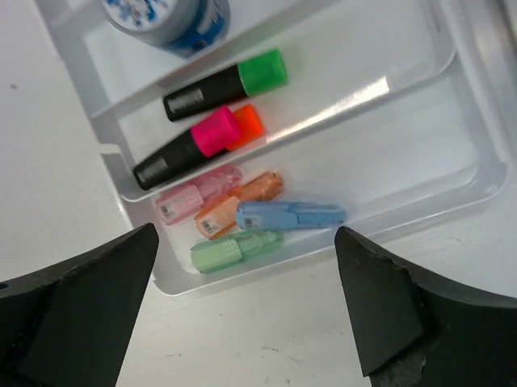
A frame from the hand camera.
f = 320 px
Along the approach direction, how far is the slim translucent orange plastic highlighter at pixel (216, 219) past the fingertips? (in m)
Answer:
0.076 m
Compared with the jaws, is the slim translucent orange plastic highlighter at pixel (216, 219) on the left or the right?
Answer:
left
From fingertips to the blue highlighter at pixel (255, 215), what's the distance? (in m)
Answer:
0.105 m
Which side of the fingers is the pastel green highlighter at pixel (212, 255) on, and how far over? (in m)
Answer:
left 0.035 m
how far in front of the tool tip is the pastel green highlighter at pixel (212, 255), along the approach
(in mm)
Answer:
55 mm
